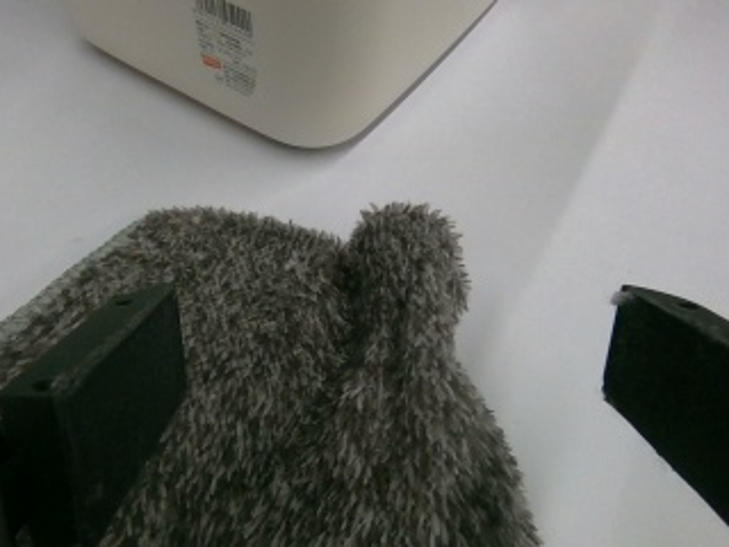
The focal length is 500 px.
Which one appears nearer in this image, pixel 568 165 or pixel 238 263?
pixel 238 263

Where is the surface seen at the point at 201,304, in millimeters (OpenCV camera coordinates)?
(-47, 9, 141)

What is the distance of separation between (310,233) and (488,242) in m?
0.079

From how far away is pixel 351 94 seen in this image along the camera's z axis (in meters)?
0.197

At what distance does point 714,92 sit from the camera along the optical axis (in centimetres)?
29.1

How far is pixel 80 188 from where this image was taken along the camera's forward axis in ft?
0.643

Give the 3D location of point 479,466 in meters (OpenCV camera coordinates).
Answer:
(0.025, 0.042, 0.109)

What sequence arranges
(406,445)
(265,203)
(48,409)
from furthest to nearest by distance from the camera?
(265,203) > (406,445) > (48,409)

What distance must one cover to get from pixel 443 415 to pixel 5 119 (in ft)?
0.745

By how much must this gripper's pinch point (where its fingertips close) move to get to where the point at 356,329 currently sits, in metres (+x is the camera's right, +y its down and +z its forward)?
(-0.009, 0.009, 0.032)

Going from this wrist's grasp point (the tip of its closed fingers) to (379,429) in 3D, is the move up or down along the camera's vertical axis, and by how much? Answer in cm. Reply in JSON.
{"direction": "down", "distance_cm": 2.9}

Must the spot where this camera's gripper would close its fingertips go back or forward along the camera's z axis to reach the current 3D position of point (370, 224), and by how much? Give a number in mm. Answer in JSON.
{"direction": "forward", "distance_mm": 32}

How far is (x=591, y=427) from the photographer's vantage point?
164 mm

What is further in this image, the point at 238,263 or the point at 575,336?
the point at 575,336

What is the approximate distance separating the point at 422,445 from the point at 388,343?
1.12 inches

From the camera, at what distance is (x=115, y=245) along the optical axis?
15.2 centimetres

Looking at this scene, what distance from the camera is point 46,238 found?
18.1 centimetres

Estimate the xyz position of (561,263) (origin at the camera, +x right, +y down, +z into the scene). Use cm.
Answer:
(8.0, -0.4, 20.4)

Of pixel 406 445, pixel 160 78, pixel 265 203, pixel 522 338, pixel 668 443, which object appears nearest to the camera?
pixel 668 443

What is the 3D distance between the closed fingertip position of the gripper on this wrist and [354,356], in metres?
0.030

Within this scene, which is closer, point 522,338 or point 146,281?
point 146,281

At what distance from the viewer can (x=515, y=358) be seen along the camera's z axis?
176mm

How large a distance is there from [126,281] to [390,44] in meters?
0.135

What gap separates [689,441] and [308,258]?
4.32 inches

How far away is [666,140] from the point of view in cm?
26.0

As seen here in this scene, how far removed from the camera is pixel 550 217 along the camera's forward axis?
0.218 meters

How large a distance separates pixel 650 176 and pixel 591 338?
107 millimetres
